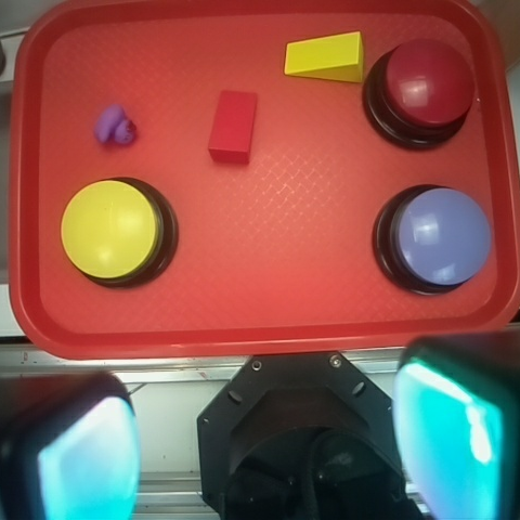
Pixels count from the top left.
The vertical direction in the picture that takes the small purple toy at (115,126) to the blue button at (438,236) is down.
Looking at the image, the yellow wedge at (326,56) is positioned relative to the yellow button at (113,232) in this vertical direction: up.
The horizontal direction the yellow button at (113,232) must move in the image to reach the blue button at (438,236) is right.
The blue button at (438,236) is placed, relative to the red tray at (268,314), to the right in this shot.
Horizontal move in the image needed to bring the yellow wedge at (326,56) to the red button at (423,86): right.
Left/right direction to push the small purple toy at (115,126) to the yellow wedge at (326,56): right.
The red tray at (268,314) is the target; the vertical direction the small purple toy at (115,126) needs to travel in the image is down.
